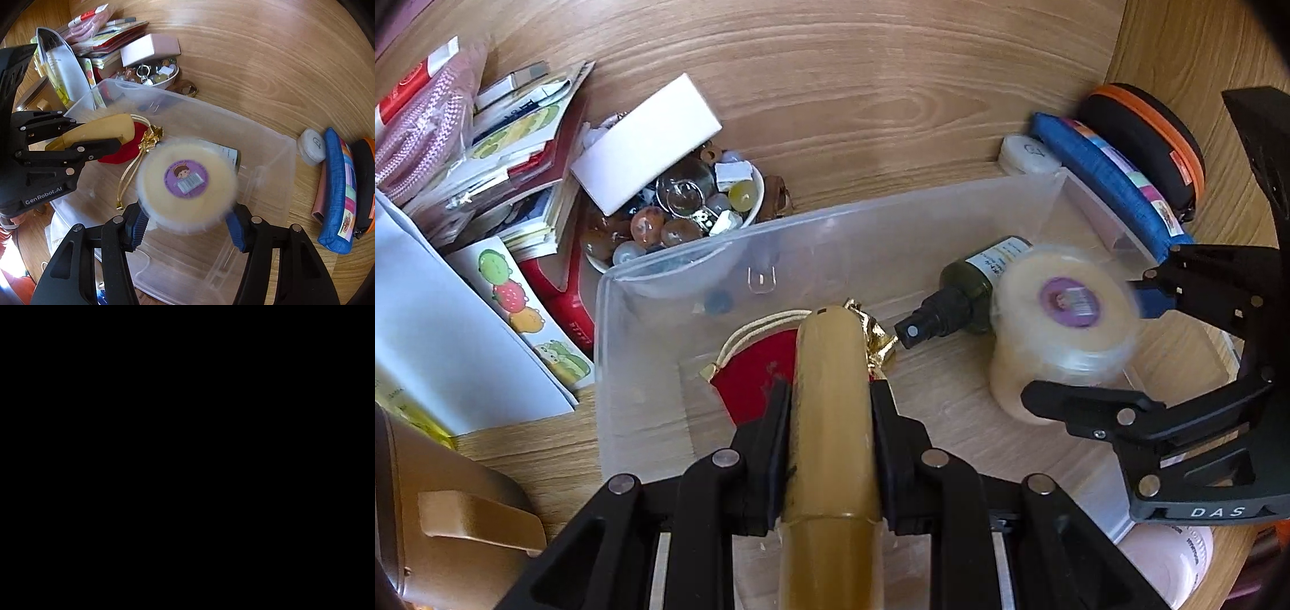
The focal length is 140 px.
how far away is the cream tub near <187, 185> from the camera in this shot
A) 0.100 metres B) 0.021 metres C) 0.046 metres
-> A)
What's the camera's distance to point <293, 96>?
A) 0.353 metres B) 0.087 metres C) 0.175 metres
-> C)
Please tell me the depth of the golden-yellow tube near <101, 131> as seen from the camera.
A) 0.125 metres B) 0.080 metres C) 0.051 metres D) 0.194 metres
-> A)
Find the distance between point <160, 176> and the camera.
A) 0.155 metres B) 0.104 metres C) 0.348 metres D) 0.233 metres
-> B)
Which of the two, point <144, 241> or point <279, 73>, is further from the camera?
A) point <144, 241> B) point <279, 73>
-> B)
